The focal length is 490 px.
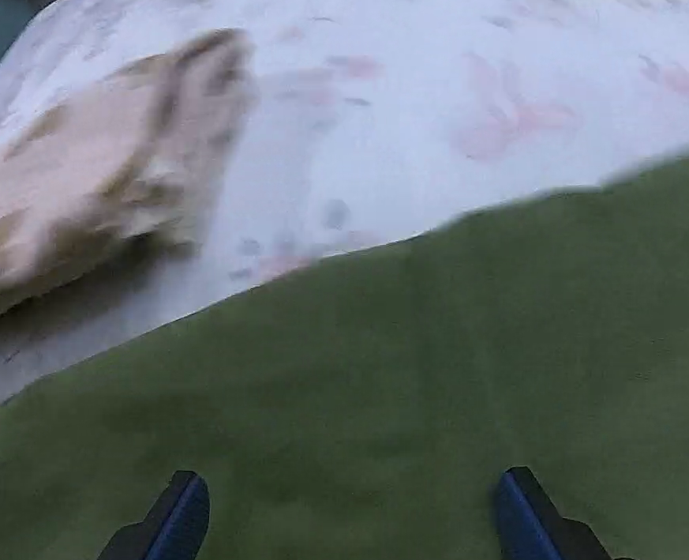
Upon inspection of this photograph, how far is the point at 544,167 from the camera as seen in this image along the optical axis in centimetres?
16.7

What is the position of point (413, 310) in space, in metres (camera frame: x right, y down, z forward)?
(0.020, 0.009, 0.142)

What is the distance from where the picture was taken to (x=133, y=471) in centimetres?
13.6

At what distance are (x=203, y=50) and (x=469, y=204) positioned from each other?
15.4 centimetres

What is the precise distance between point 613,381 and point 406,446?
59 millimetres

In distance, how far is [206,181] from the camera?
0.200 metres

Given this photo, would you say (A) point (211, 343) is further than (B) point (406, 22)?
No

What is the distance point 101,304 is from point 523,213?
18.8 centimetres

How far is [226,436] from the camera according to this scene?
135mm

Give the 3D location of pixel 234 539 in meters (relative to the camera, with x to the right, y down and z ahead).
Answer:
(-0.031, 0.071, 0.119)

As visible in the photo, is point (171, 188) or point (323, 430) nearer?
point (323, 430)

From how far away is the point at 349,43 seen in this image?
247 mm

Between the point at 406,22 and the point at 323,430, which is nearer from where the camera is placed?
the point at 323,430

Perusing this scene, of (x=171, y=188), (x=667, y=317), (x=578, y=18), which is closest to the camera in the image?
(x=667, y=317)

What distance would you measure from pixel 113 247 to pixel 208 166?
0.173ft

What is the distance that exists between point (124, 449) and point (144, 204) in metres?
0.092

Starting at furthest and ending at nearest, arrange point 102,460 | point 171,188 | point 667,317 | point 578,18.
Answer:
point 578,18
point 171,188
point 102,460
point 667,317

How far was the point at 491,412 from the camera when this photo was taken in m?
0.119

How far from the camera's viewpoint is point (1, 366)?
0.741ft

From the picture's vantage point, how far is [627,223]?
0.137 metres

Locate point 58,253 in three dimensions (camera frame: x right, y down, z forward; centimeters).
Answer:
(-11.4, -1.4, 17.2)

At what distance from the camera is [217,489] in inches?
5.03

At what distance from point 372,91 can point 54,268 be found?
0.161 meters
